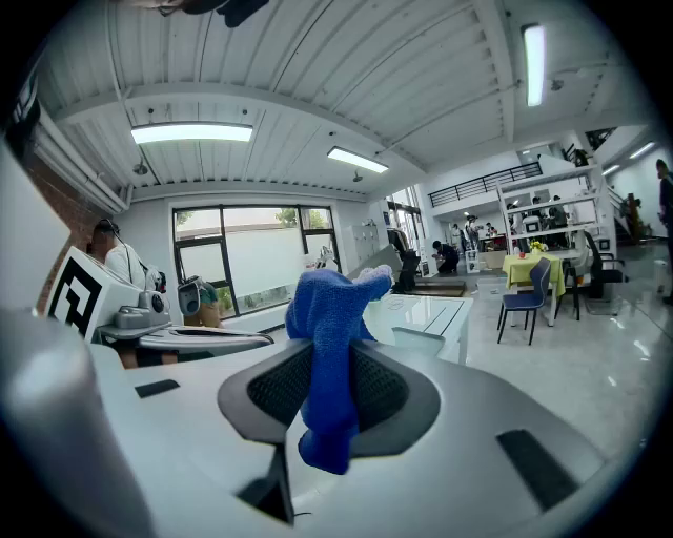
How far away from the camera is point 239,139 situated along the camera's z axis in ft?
4.073

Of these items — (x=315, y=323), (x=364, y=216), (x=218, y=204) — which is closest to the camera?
(x=315, y=323)

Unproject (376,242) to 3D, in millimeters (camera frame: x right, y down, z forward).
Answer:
(1117, -605, 4101)

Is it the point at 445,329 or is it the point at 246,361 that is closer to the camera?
the point at 246,361

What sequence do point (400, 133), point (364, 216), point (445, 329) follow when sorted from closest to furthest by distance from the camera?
point (445, 329) < point (400, 133) < point (364, 216)

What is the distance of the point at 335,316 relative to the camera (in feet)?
0.310

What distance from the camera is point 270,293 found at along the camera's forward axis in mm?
3174

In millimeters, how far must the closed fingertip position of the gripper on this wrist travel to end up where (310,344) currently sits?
19

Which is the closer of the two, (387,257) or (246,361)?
(246,361)

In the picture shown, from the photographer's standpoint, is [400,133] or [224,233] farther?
[224,233]

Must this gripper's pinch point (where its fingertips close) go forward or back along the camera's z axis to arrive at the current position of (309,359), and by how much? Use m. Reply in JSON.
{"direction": "back", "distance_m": 0.018}

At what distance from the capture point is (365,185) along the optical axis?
3.856 m

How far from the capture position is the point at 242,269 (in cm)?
289.1

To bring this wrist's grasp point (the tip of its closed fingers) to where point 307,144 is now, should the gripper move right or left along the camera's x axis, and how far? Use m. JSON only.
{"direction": "left", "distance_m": 0.400}

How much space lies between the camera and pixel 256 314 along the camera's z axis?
9.041ft

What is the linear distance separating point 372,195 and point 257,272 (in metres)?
3.679

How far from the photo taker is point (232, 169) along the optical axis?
2161mm

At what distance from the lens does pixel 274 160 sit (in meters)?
2.250

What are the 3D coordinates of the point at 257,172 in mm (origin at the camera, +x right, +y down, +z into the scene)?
(-1403, -1669, 2470)

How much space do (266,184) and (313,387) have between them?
138.61 inches

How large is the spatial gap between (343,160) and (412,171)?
6.699 feet

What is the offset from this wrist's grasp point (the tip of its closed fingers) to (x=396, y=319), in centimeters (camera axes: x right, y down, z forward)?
(32.7, 23.1, 65.6)

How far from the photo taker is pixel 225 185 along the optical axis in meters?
2.392

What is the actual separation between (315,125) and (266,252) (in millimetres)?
2491

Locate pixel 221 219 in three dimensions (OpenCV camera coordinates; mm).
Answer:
(-2240, -909, 2687)

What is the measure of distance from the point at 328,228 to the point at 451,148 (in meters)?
3.321

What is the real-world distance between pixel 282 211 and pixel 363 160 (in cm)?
213.6
